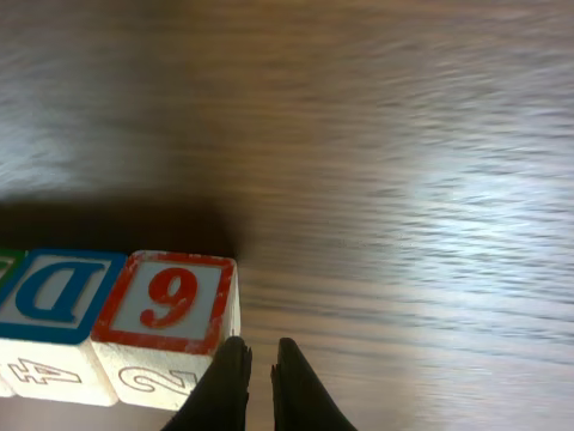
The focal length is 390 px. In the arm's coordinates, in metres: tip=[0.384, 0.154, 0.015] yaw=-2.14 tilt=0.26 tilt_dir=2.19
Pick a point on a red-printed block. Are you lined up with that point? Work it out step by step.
Red-printed block: pixel (170, 316)
Going straight down, the gripper lands at: (266, 285)
Offset right in the picture ≈ -0.021 m
Offset up in the picture ≈ 0.009 m (measured in the arm's xy plane; from this camera angle, the point appears below the landing spot)
Picture right, in the arm's axes = (cos(yaw), sin(yaw)) = (cos(-2.14), sin(-2.14)) = (-0.539, -0.842)
Picture up, in the arm's axes = (-sin(yaw), cos(yaw)) = (0.842, -0.539)
Move = offset right * picture right + offset up * picture up = -0.021 * (-0.539, -0.842) + 0.009 * (0.842, -0.539) = (0.019, 0.013) m
Target = tip + move = (0.384, 0.154) + (0.019, 0.013) = (0.403, 0.167) m
Length of the move = sqrt(0.019^2 + 0.013^2) = 0.023 m
Lined up (within 0.02 m)? 0.023 >= 0.02, so no
